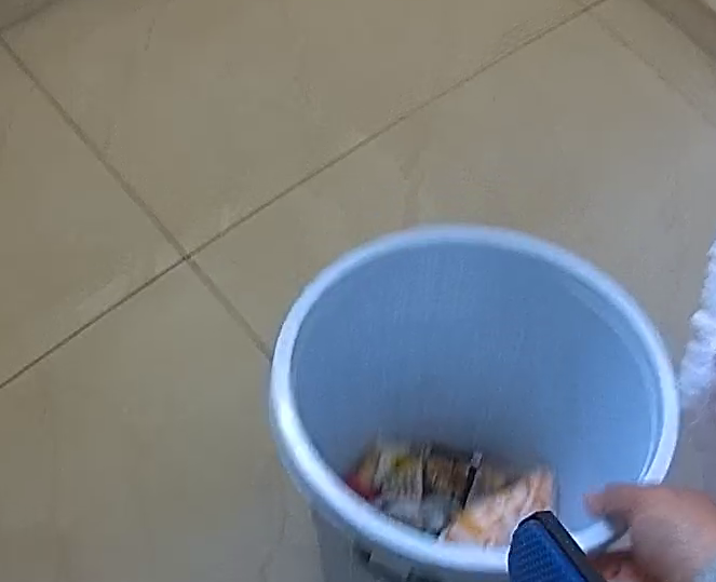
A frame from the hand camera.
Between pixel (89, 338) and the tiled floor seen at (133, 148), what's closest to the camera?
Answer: pixel (89, 338)
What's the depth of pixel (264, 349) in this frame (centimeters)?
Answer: 64.7
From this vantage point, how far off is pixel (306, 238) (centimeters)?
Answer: 71.0
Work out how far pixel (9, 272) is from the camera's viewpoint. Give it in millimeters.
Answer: 635
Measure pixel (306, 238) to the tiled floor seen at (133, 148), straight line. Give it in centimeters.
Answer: 22.9
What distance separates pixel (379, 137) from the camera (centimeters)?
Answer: 78.9
